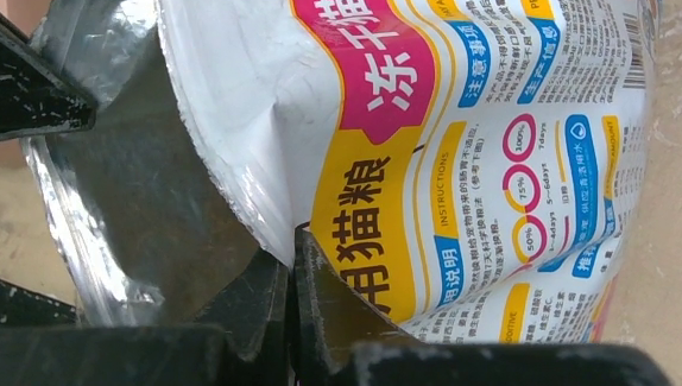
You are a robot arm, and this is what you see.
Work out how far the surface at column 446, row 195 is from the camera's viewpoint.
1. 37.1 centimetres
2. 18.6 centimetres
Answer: 2
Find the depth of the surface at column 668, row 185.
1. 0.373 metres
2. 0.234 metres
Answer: 1
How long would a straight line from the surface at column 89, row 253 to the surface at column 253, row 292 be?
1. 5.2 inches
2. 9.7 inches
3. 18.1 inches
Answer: 1
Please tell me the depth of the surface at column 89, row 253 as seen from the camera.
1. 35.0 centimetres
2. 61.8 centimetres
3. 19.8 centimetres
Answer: 3
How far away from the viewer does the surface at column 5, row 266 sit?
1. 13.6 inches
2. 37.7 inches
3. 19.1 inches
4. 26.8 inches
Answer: 3
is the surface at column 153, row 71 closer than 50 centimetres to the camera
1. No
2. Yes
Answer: 2
